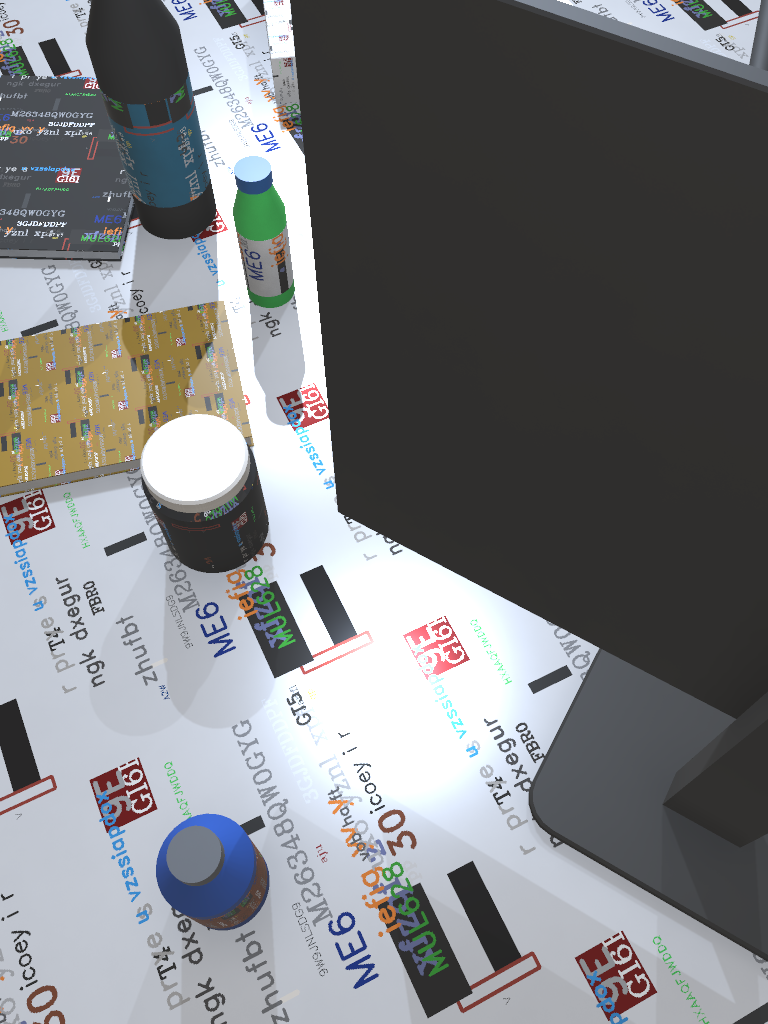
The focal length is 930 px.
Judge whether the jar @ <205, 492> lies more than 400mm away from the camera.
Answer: yep
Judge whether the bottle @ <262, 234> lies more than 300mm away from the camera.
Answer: yep
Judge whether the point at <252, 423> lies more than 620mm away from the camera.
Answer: yep
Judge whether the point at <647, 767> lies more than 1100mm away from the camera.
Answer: nope
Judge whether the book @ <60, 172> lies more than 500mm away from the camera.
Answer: yep
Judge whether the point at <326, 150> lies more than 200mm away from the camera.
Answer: yep
